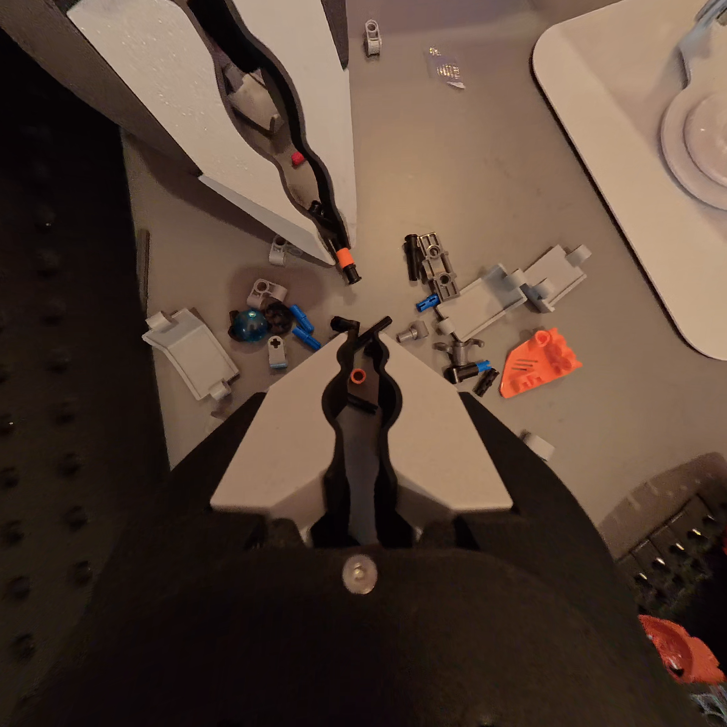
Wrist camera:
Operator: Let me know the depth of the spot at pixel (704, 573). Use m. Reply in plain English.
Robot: The z-distance from the camera to the spot at pixel (704, 573) is 0.148 metres.
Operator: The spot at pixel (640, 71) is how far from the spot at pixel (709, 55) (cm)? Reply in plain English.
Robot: The vector from the spot at pixel (709, 55) to the spot at pixel (640, 71) has a length of 4.3 centimetres.
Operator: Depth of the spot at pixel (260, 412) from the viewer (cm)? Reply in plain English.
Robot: The z-distance from the camera to the spot at pixel (260, 412) is 8.6 centimetres.
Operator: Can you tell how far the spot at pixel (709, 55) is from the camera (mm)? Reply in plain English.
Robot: The distance between the lens and the spot at pixel (709, 55) is 188 millimetres.
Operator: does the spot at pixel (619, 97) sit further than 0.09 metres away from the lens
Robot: yes
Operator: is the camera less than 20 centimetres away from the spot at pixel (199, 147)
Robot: yes
